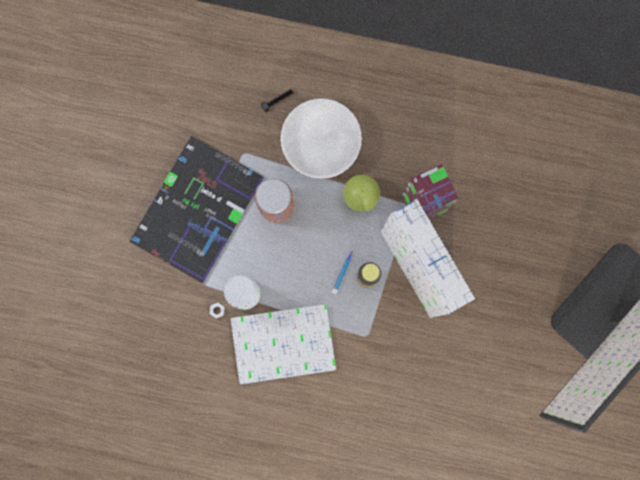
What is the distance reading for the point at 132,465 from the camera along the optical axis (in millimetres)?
2120

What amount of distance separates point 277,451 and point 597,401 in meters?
0.68

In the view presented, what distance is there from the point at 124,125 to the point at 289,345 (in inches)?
21.34

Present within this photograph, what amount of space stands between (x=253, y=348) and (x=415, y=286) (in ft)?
1.09

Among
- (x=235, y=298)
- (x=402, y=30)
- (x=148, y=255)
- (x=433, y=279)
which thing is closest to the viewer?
(x=433, y=279)

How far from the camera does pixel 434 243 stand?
72.47 inches

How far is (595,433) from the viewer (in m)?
2.12

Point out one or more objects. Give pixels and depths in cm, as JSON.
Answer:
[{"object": "bottle", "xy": [369, 274], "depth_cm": 201.3}, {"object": "book", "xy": [283, 344], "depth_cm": 212.6}]

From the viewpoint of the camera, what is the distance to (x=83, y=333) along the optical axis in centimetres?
214.4

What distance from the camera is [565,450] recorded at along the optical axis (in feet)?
6.96

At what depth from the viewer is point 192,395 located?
2132 millimetres

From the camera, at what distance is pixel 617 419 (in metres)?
2.13

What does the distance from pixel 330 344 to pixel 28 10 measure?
0.89 metres

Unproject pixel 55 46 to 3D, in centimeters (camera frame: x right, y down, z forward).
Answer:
(-52.5, -38.4, 219.5)

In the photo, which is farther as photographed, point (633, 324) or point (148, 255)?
point (148, 255)

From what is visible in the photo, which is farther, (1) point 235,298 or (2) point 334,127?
(2) point 334,127

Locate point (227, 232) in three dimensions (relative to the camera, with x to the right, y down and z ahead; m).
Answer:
(-0.180, -0.015, 2.148)

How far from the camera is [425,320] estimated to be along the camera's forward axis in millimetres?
2144
